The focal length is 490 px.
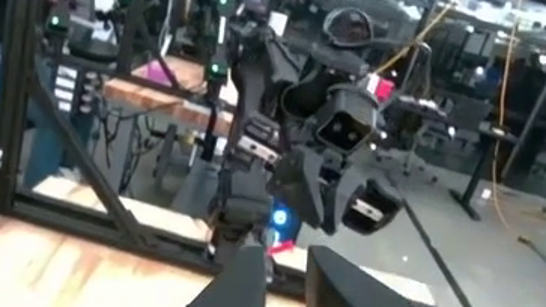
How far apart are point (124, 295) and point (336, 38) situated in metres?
0.433

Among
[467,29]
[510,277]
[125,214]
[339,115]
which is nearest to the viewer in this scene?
[339,115]

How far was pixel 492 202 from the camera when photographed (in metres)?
4.801

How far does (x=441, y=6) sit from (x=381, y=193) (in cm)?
453.2

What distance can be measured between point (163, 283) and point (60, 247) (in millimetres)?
164

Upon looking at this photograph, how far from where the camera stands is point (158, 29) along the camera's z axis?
275.8 centimetres

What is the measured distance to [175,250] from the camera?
77.0 centimetres

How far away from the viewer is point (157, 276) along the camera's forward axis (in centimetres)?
72.1

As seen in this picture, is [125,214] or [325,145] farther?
[125,214]

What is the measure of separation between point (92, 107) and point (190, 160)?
128.9 centimetres

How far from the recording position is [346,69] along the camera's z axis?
529mm

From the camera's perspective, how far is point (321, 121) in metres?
0.497

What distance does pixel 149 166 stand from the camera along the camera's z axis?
2.995 m

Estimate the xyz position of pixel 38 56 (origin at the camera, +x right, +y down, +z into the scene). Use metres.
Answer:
(-0.333, -0.137, 0.687)

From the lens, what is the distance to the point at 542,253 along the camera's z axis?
4047mm

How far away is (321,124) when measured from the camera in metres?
0.496

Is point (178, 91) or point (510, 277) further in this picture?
point (510, 277)

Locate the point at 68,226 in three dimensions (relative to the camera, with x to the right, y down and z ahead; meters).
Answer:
(-0.323, 0.115, 0.750)

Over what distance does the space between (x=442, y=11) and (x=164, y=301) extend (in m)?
4.495

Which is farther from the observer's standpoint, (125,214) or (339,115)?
(125,214)

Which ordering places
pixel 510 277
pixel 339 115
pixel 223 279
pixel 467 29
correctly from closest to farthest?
pixel 223 279
pixel 339 115
pixel 510 277
pixel 467 29

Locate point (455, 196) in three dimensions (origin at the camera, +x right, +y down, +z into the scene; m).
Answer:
(1.763, 0.422, 4.826)

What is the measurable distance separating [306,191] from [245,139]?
0.263ft
